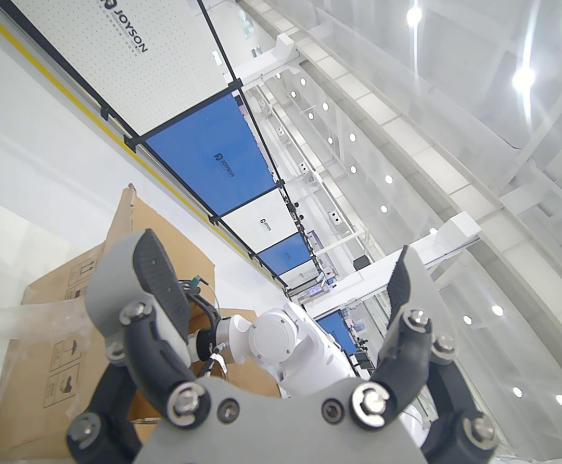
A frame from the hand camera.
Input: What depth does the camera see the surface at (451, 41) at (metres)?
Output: Close to 4.580 metres.
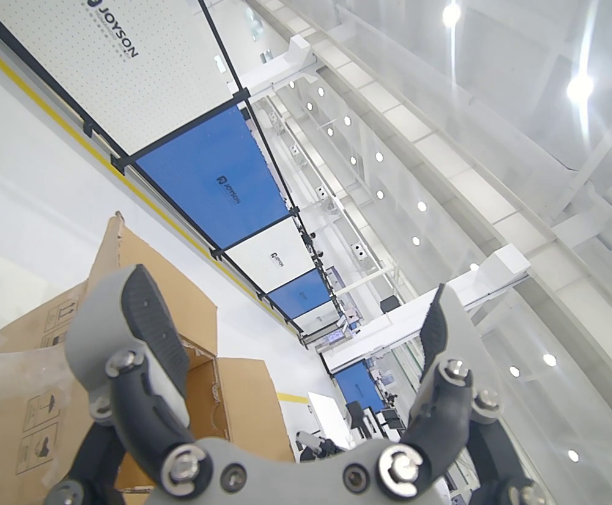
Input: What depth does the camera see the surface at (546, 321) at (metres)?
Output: Close to 5.255 metres.
